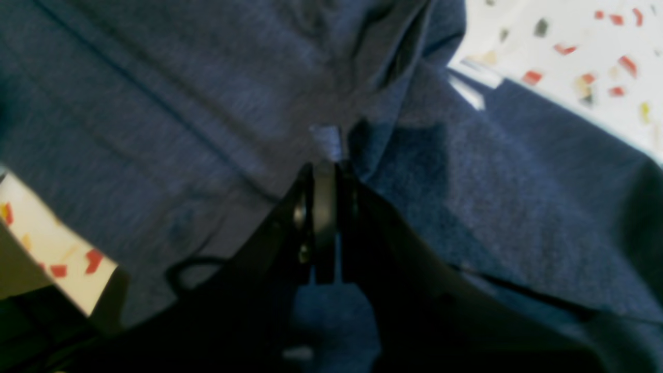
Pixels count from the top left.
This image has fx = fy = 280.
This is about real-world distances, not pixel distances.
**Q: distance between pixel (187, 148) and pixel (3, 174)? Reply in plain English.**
Straight line: 9.9 cm.

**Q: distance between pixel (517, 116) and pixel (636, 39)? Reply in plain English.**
Straight line: 9.3 cm.

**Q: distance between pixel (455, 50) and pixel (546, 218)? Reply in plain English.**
Straight line: 9.5 cm.

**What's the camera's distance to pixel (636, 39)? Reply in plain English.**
The depth is 15.8 cm.

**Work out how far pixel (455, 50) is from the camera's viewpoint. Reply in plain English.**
14.5 cm or so.

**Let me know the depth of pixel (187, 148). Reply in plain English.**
It's about 14.6 cm away.

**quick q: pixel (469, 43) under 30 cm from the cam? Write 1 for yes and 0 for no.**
1

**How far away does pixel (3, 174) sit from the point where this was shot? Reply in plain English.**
Its depth is about 14.5 cm.

